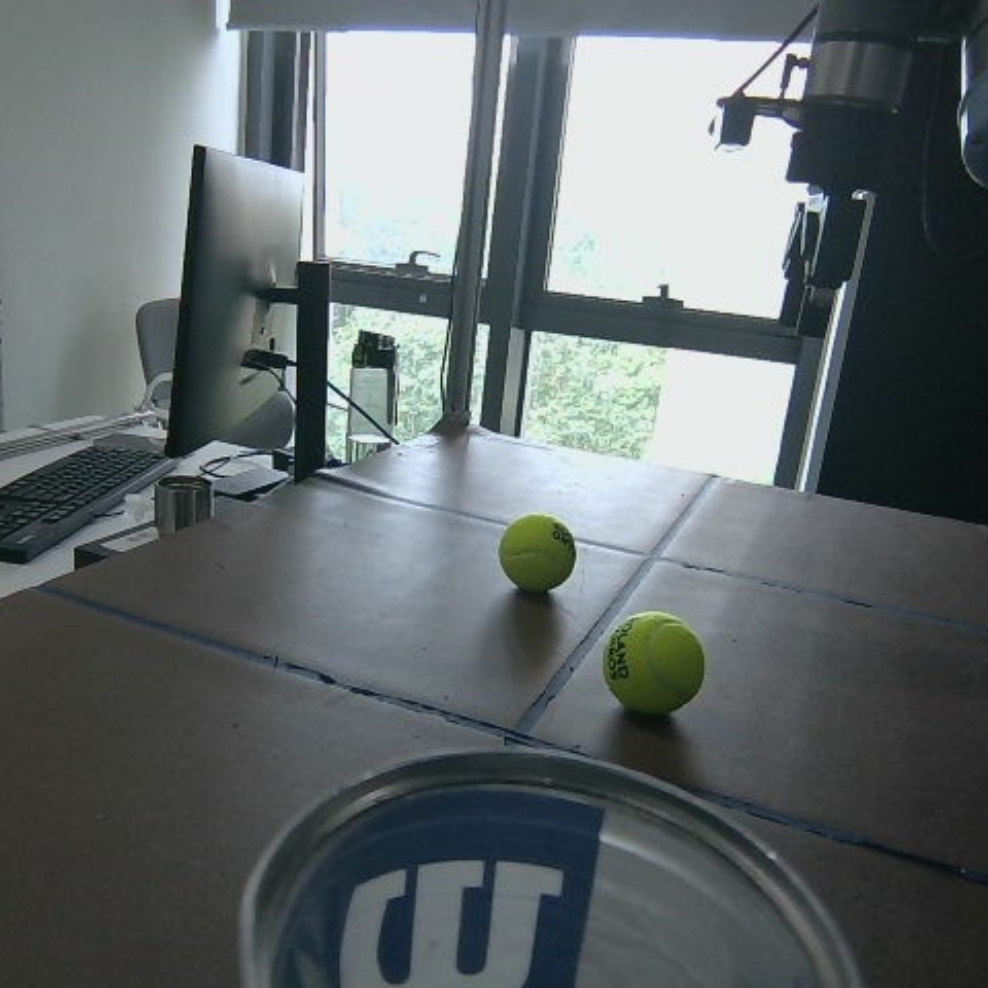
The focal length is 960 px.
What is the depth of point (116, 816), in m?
0.483
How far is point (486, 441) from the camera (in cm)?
137.9
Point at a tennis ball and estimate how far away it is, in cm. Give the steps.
Position in the image: (653, 659)
Endpoints: (653, 612), (653, 713)
Size in pixels = 713 - 612 = 101 px
Actual size: about 6.5 cm
Depth = focal length * actual size / size in pixels = 960 * 6.5 / 101 = 61.8 cm
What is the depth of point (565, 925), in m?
0.438
